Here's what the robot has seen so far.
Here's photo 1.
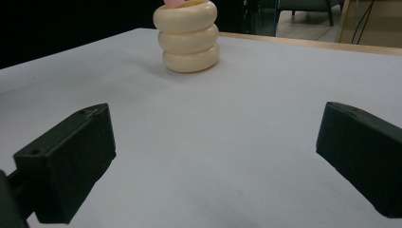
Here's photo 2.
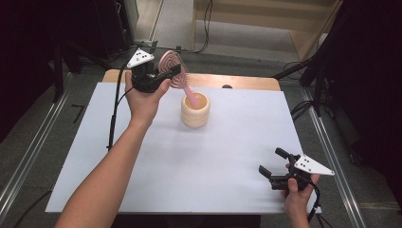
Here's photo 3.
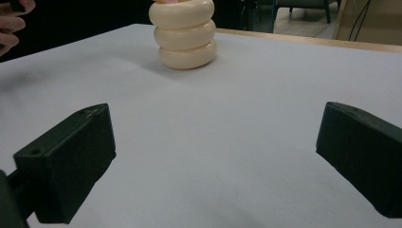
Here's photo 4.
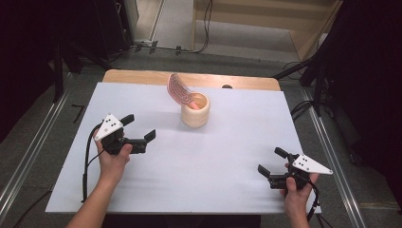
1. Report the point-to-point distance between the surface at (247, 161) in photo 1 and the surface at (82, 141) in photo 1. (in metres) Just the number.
0.14
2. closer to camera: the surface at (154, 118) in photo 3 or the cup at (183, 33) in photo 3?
surface at (154, 118) in photo 3
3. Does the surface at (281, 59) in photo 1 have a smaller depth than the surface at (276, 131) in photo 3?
No.
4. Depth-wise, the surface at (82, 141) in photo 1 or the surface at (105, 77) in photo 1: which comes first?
surface at (82, 141) in photo 1
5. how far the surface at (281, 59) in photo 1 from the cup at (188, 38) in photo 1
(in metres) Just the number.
0.16
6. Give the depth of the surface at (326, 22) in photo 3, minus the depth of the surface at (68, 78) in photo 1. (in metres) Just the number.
2.48
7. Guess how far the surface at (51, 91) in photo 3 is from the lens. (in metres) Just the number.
0.33
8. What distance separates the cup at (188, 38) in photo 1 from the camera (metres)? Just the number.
0.31
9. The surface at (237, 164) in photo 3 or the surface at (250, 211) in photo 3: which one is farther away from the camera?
surface at (237, 164) in photo 3
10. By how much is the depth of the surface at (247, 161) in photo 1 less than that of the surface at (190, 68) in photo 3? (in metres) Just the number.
0.16
